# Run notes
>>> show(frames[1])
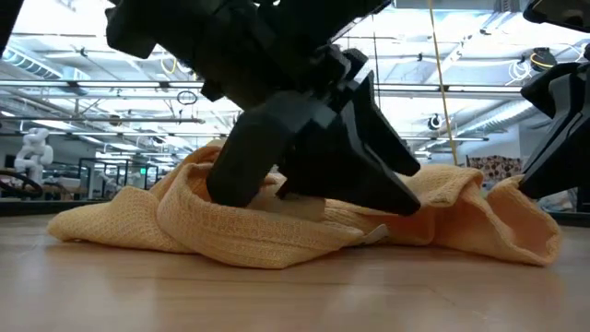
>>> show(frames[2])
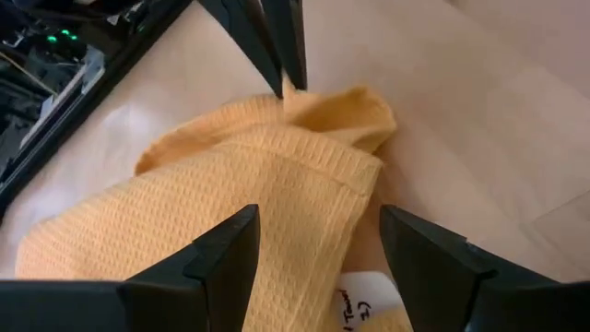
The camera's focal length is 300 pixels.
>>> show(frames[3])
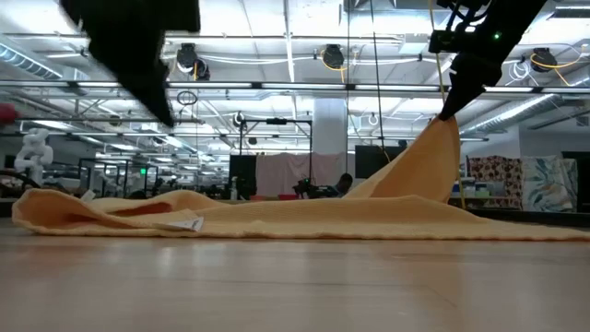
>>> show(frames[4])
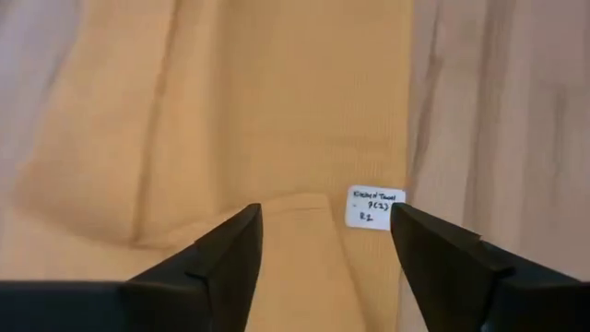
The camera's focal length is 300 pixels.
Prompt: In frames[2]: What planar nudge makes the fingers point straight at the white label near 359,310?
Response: 0.6 inches right, then 1.7 inches down

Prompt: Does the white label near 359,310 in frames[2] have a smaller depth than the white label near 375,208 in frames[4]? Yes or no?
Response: yes

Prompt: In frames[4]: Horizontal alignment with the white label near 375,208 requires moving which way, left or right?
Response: right

